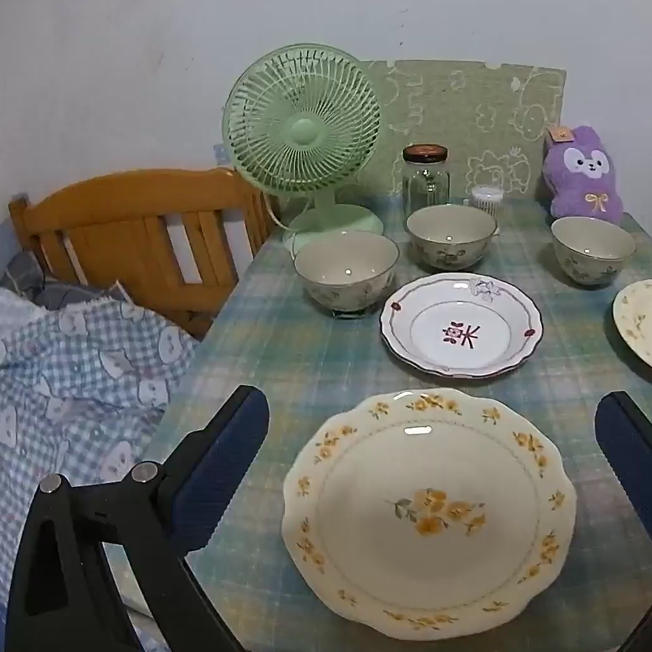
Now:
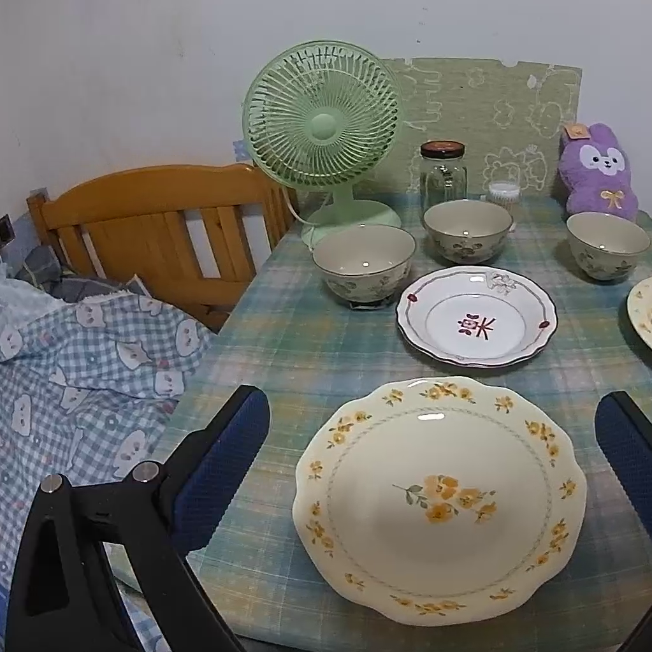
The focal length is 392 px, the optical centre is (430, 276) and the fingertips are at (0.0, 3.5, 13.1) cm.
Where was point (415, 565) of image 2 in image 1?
[406, 579]
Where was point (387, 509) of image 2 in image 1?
[376, 524]
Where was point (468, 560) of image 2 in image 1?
[460, 573]
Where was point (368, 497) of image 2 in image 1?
[357, 512]
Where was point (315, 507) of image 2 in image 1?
[304, 524]
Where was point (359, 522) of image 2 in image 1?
[349, 538]
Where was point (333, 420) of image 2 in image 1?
[319, 434]
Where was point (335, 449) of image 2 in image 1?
[322, 464]
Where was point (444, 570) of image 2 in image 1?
[436, 583]
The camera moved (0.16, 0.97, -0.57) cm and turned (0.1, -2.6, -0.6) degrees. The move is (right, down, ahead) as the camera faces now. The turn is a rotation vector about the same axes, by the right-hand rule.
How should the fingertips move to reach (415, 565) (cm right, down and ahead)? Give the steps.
In image 1: (406, 579)
Lens distortion: too large to triangulate
Depth ≈ 21.8 cm
Right of the camera ≈ -1.1 cm
Down from the camera ≈ 20.1 cm
From the fingertips = (right, down, depth) - fingertips = (-1.1, 20.1, 21.8) - (0.0, 3.5, 13.1) = (-1.1, 16.6, 8.7) cm
Would closing now pinch that exact spot? no
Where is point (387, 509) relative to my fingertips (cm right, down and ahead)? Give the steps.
In image 1: (376, 524)
Lens distortion: too large to triangulate
Depth ≈ 25.9 cm
Right of the camera ≈ -3.3 cm
Down from the camera ≈ 17.7 cm
From the fingertips = (right, down, depth) - fingertips = (-3.3, 17.7, 25.9) - (0.0, 3.5, 13.1) = (-3.3, 14.2, 12.8) cm
Would closing now pinch that exact spot? no
